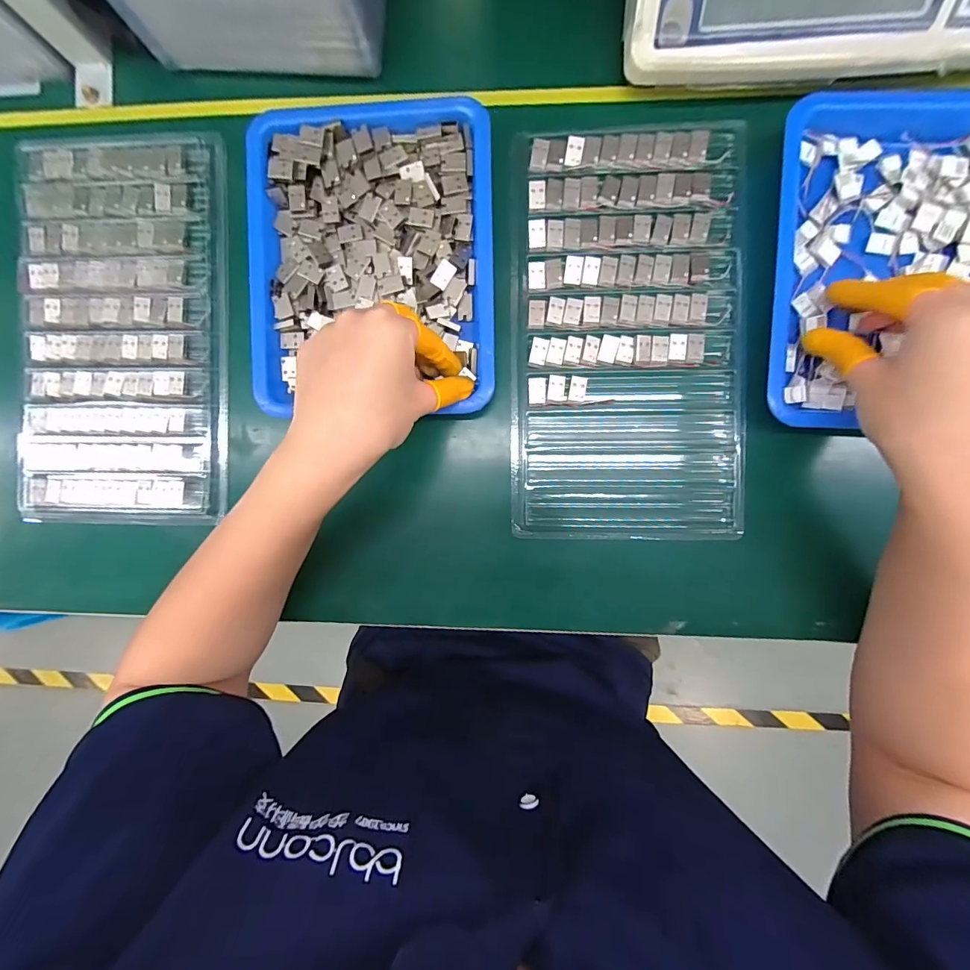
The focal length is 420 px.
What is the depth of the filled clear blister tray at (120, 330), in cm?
32.8
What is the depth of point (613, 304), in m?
0.301
